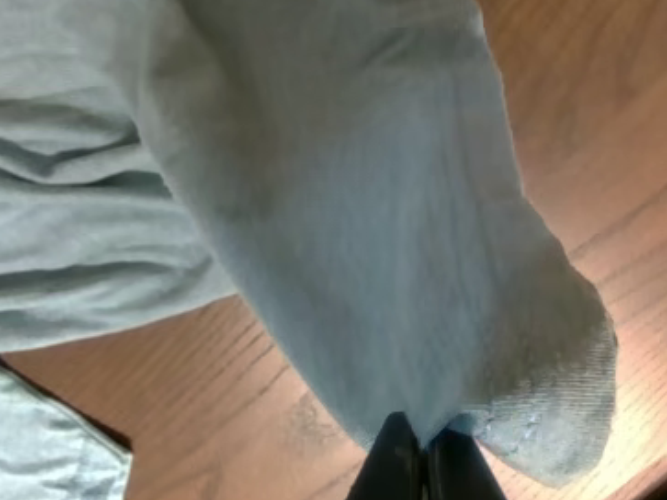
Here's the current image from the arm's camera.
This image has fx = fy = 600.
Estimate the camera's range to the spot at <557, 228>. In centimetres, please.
The spot at <557, 228> sits about 28.2 centimetres away.
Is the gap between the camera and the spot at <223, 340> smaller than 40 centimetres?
Yes
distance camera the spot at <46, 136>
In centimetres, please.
Roughly 27.7 centimetres from the viewpoint.
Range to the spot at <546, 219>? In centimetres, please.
About 28.1 centimetres.
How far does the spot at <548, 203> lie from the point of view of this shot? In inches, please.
The spot at <548, 203> sits about 10.9 inches away.
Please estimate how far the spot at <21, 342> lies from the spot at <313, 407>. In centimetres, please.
The distance is about 14.6 centimetres.
